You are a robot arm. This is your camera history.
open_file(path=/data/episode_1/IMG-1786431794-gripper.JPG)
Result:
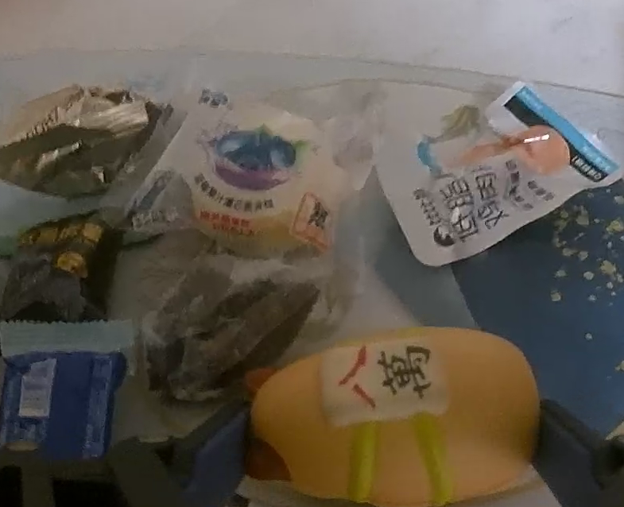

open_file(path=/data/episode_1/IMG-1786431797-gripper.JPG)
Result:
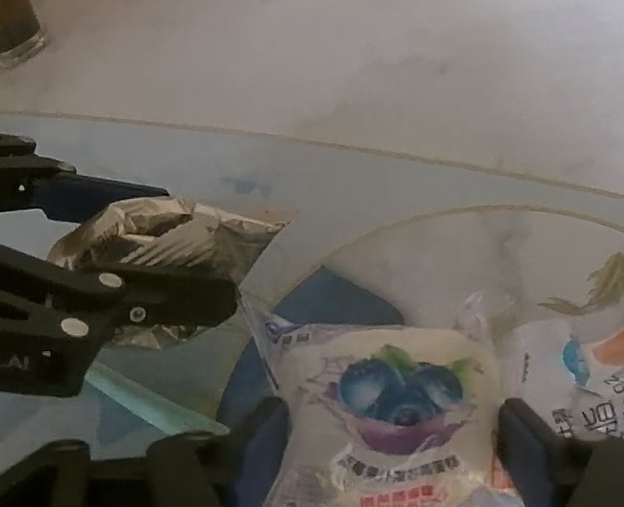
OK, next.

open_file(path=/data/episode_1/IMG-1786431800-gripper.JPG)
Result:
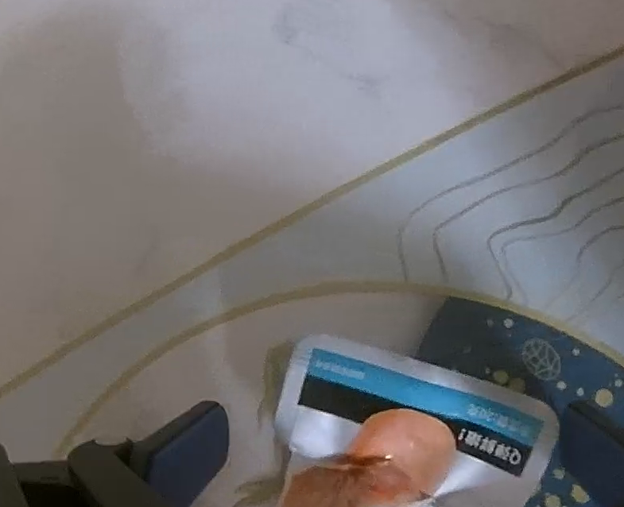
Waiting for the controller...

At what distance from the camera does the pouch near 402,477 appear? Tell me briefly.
Estimated at 13.6 cm.

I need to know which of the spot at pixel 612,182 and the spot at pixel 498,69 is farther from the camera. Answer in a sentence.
The spot at pixel 498,69 is the farther one.

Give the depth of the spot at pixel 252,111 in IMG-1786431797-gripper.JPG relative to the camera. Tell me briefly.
Approximately 38.5 cm.

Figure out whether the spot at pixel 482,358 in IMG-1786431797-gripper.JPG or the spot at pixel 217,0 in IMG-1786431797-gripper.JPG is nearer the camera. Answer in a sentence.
That's the spot at pixel 482,358 in IMG-1786431797-gripper.JPG.

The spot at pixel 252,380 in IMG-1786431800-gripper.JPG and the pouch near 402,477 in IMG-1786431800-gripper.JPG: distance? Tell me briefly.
Looks like 6.7 cm.

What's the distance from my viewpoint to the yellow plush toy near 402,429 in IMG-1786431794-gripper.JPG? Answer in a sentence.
It's about 11.2 cm away.

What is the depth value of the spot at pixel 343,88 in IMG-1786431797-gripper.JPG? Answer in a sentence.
It's 38.3 cm away.

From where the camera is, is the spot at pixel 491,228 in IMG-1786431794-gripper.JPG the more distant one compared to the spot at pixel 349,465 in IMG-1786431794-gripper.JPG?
yes

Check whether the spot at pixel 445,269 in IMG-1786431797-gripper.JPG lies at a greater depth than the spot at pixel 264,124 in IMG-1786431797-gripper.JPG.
no

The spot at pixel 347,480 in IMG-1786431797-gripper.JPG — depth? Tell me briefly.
Around 13.0 cm.

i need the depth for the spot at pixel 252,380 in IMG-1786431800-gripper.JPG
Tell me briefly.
Maybe 18.7 cm.

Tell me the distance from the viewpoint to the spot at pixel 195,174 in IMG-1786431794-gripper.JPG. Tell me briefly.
About 22.2 cm.

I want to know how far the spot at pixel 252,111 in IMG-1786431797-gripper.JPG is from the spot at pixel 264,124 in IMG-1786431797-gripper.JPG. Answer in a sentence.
That's roughly 2.0 cm.

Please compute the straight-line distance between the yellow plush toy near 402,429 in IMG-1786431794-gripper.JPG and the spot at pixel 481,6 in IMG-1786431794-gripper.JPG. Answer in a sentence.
I'd say 40.8 cm.

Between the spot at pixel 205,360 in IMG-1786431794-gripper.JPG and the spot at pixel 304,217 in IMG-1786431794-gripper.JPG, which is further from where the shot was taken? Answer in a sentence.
The farther one is the spot at pixel 304,217 in IMG-1786431794-gripper.JPG.

